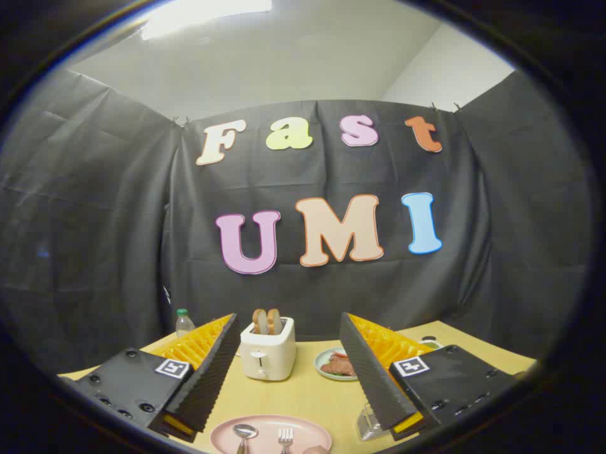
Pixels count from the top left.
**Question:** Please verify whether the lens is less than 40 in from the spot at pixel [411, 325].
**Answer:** Yes

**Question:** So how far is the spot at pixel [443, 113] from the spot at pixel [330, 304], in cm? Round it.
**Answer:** Roughly 147 cm.

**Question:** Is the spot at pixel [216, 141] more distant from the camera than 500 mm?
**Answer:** Yes

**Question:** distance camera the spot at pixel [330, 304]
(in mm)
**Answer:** Approximately 788 mm.

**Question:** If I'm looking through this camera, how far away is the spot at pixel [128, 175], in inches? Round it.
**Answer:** Depth: 29 in.

